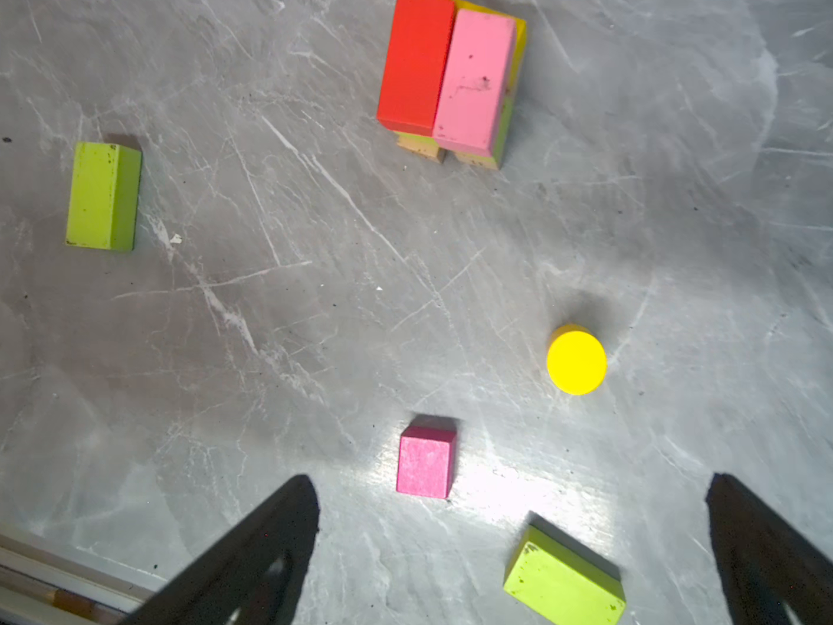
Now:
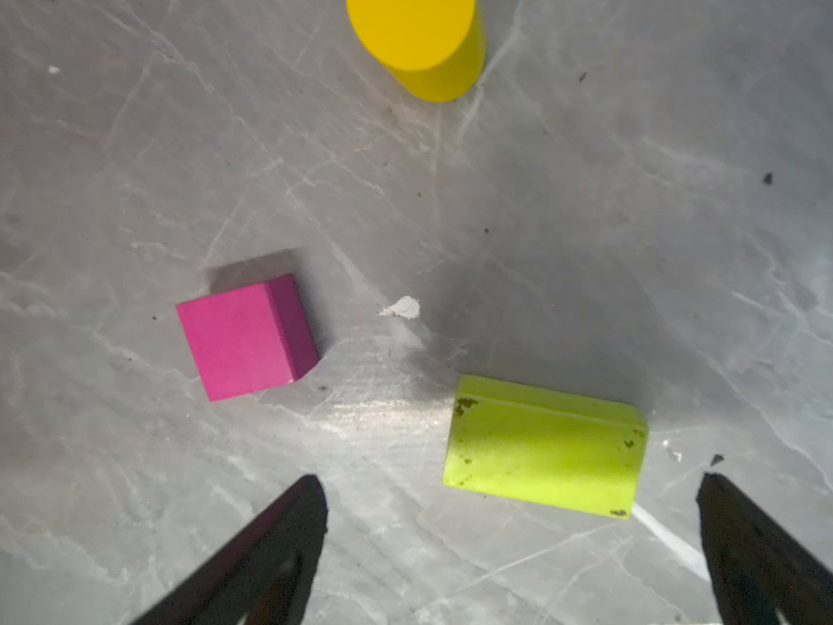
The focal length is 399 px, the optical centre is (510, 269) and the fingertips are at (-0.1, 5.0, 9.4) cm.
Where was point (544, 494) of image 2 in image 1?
[555, 616]
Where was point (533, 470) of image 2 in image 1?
[555, 601]
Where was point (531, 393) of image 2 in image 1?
[565, 554]
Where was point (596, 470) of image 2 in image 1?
[589, 614]
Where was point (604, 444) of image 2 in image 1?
[598, 602]
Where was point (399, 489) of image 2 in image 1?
[468, 577]
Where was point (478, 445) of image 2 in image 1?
[530, 574]
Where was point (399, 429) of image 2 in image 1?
[481, 542]
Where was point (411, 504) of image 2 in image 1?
[472, 590]
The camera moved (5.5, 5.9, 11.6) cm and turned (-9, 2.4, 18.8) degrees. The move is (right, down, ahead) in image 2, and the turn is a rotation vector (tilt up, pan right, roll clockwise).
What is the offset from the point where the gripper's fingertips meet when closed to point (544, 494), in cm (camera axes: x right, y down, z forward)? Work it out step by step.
Same point in image 1: (555, 616)
Lens distortion: small, but non-square pixels can throw off triangulation
Depth ≈ 12.5 cm
Right of the camera ≈ 1.1 cm
Down from the camera ≈ 6.6 cm
From the fingertips = (right, down, depth) − fingertips = (1.1, 6.6, 12.5) − (-0.1, 5.0, 9.4) = (1.2, 1.6, 3.1) cm
Between the fingers? no
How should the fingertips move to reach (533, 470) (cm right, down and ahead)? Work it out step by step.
Same point in image 1: (555, 601)
Lens distortion: small, but non-square pixels can throw off triangulation
Depth ≈ 12.3 cm
Right of the camera ≈ 0.7 cm
Down from the camera ≈ 5.8 cm
From the fingertips = (right, down, depth) − fingertips = (0.7, 5.8, 12.3) − (-0.1, 5.0, 9.4) = (0.8, 0.8, 2.9) cm
Between the fingers? no
